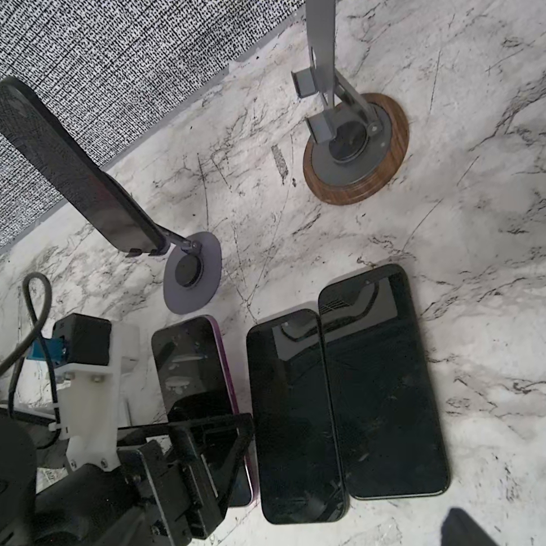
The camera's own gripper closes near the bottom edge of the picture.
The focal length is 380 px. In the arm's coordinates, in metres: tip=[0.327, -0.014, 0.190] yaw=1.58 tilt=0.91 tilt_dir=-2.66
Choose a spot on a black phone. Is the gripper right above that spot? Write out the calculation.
Black phone: at (189, 350)
Spot straight below the gripper: (424, 479)
Error right in the image ≈ -0.200 m
Error up in the image ≈ 0.100 m
Image right, in the arm's axes = (cos(yaw), sin(yaw)) = (cos(1.58), sin(1.58)) = (-0.009, 1.000)
Image up, in the arm's axes = (-sin(yaw), cos(yaw)) = (-1.000, -0.009)
Move = error right × image right + error up × image up = -0.200 × (-0.009, 1.000) + 0.100 × (-1.000, -0.009) = (-0.098, -0.201) m
Target = tip + move = (0.327, -0.014) + (-0.098, -0.201) = (0.229, -0.215) m
Distance to move = √((-0.098)² + (-0.201)²) = 0.224 m
Lined up (within 0.02 m)? 0.224 ≥ 0.02, so no
